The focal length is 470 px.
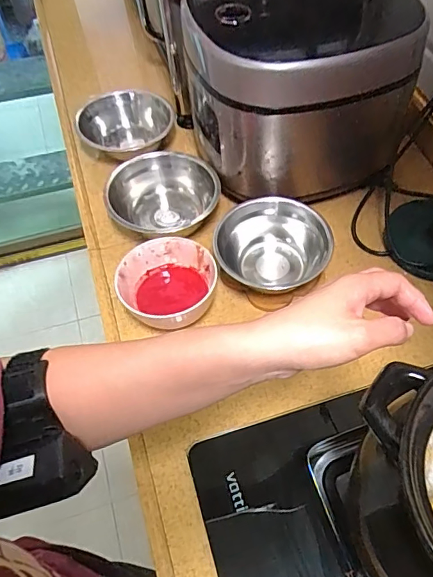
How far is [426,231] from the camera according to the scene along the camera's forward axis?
2.125 ft

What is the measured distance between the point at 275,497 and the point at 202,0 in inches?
28.66

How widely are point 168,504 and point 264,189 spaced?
1.439 ft

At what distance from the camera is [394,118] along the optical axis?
64.1cm

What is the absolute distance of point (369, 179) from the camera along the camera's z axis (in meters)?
0.71

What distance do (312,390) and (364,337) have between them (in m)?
0.27

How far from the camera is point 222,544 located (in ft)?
2.07

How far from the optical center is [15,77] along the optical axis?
1637 millimetres

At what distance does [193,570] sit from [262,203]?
448 mm

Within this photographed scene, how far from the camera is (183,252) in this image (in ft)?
2.03

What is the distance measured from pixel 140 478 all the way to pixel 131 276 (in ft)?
0.80

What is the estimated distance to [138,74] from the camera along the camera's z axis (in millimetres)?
1004

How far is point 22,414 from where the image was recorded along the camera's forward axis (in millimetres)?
286

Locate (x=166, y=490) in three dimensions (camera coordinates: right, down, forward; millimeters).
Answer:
(-49, 211, 472)

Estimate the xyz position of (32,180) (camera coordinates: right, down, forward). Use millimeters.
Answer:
(-623, -359, 1780)

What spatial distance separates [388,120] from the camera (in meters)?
0.64

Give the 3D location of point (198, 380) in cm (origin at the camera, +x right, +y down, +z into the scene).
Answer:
(-1.0, 5.9, 28.9)
